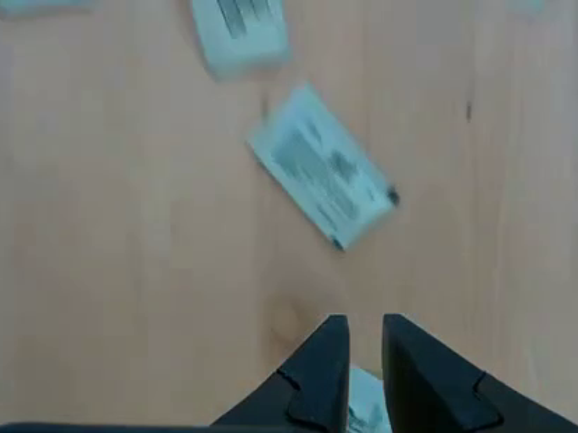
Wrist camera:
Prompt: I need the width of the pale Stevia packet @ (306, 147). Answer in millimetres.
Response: 36

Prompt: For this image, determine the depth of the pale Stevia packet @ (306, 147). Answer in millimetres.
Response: 186

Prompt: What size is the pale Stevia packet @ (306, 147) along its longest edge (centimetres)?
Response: 6.1

